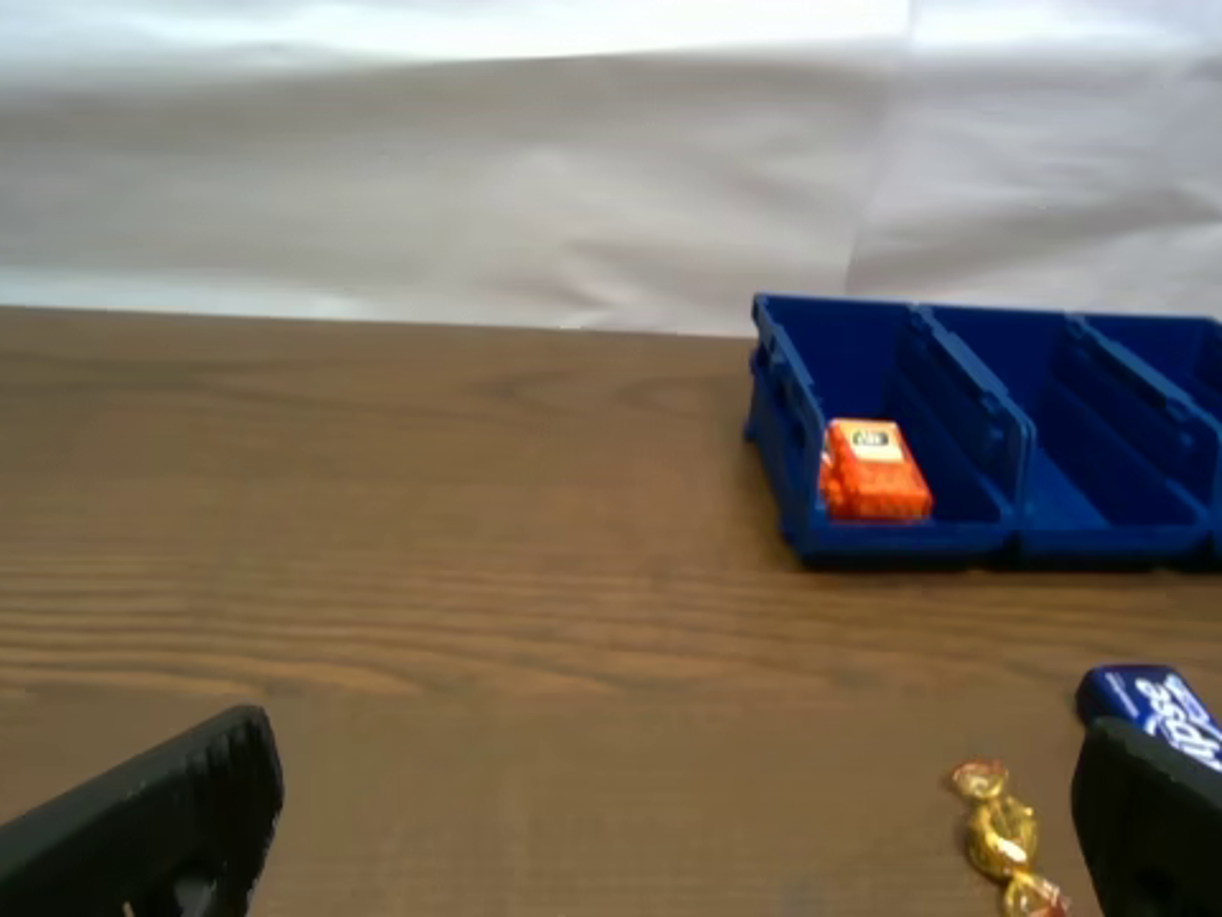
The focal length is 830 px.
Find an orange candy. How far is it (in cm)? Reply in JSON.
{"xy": [871, 485], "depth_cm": 38.4}
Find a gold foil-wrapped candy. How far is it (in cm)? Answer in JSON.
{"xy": [1001, 824], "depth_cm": 27.7}
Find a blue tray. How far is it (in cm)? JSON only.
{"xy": [1116, 441], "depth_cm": 44.4}
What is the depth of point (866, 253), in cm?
59.6
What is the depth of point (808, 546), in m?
0.386
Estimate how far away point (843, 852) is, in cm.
27.4
